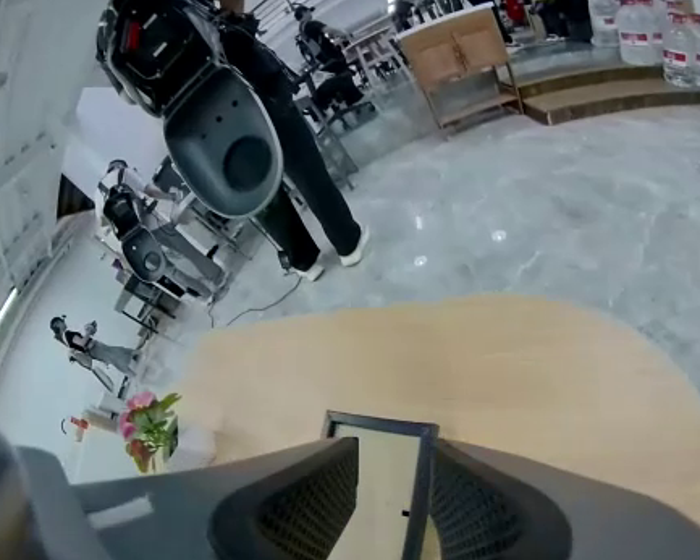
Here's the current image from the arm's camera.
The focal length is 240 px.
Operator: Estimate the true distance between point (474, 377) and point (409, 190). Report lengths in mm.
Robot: 1396 mm
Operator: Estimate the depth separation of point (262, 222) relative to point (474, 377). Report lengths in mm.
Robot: 988 mm
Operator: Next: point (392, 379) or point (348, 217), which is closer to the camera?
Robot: point (392, 379)
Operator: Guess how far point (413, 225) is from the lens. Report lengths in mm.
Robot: 1167 mm
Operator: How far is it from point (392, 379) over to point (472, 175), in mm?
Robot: 1277 mm
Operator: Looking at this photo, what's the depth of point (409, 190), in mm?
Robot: 1411 mm
